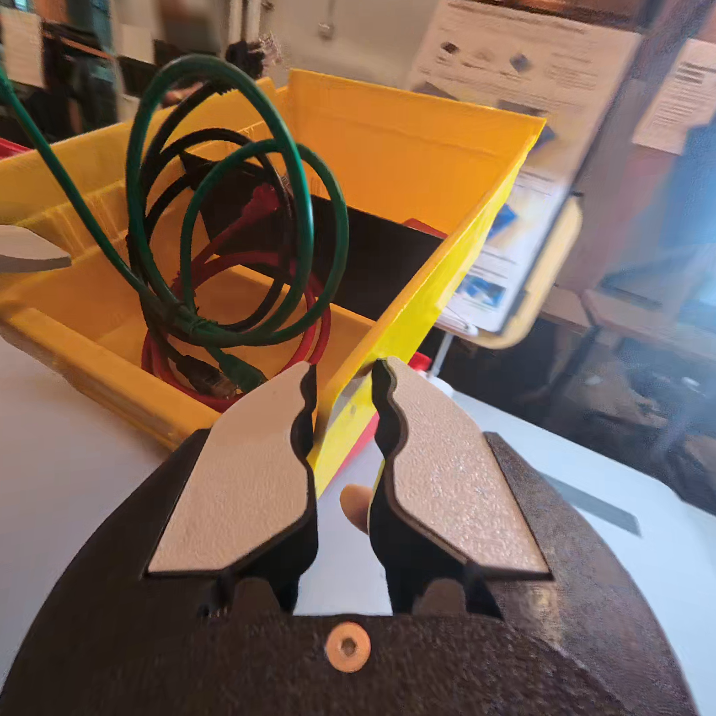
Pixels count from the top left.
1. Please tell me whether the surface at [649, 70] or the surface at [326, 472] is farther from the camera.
the surface at [649, 70]
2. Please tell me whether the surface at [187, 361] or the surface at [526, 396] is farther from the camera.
the surface at [526, 396]
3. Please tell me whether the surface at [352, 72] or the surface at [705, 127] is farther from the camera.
the surface at [352, 72]
